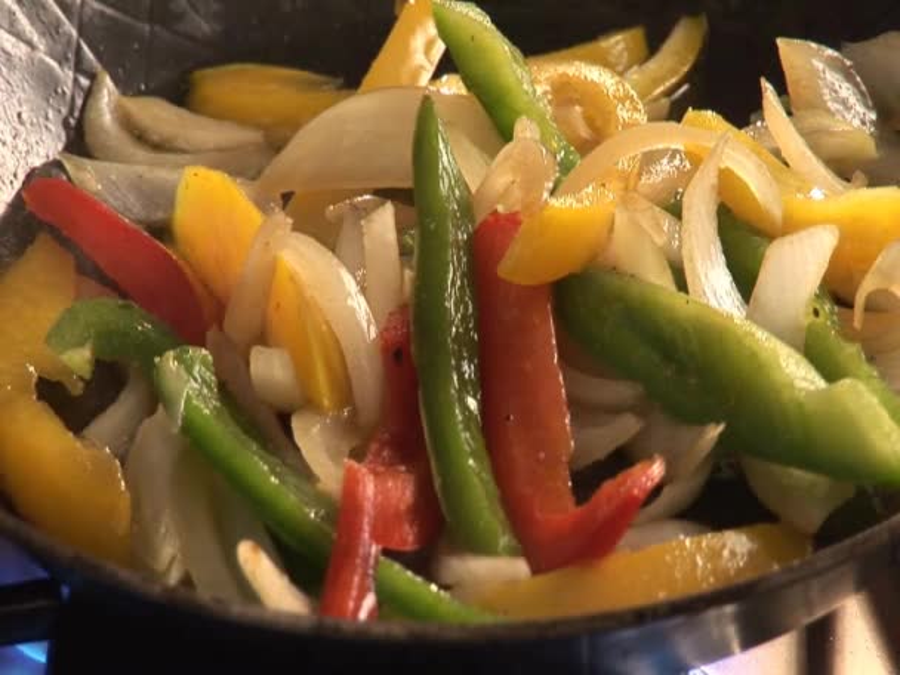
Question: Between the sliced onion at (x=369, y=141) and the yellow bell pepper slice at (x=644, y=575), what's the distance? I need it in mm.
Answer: around 123 mm

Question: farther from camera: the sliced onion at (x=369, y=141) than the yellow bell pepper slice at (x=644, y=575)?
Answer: yes

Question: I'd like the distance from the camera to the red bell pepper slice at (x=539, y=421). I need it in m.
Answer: around 0.340 m

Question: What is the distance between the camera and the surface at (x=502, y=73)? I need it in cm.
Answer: around 39.4 cm

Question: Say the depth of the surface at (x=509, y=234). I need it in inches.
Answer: around 13.9 in

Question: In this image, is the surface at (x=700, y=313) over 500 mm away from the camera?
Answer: no

